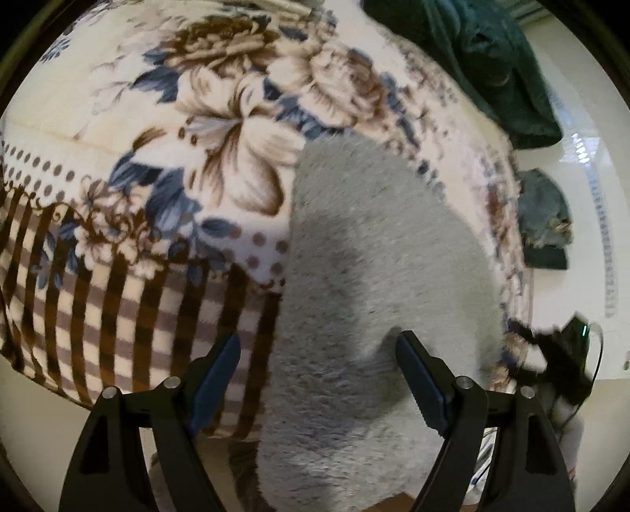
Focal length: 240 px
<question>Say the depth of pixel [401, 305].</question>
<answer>approx. 12.9 centimeters</answer>
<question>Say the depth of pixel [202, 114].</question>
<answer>approx. 16.1 centimeters</answer>
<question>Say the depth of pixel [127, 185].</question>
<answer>approx. 13.0 centimeters</answer>
